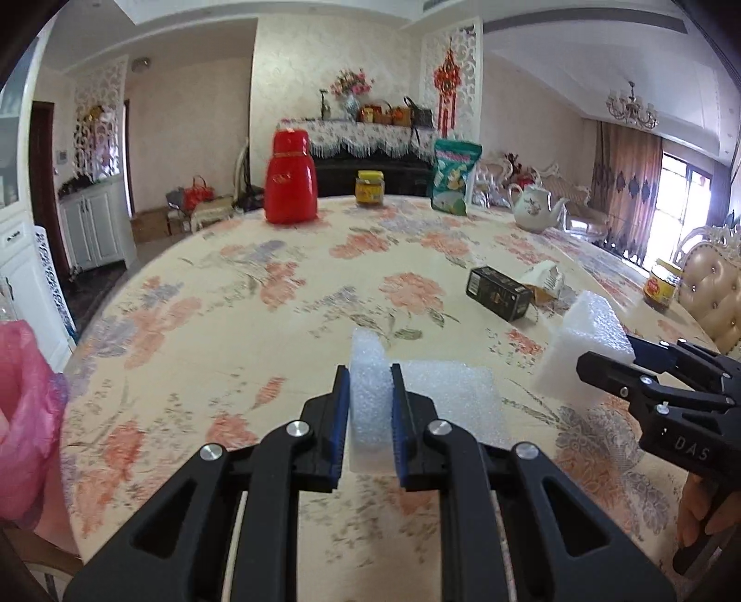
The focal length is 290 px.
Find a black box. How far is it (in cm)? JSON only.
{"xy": [498, 294], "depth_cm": 33.4}
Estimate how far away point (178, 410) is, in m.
0.184
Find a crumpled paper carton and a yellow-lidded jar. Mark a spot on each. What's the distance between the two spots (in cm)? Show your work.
Crumpled paper carton: at (544, 278), depth ≈ 35.6 cm
Yellow-lidded jar: at (369, 188), depth ≈ 80.7 cm
Gap in the image plane ≈ 40.1 cm
Depth gap = 80.7 − 35.6 = 45.1 cm
Distance = √(gap in the image plane² + depth gap²) = √(40.1² + 45.1²) = 60.3 cm
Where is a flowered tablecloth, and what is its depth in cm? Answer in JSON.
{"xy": [278, 324], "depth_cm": 30.0}
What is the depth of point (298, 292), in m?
0.364
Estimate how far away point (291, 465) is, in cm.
6.4
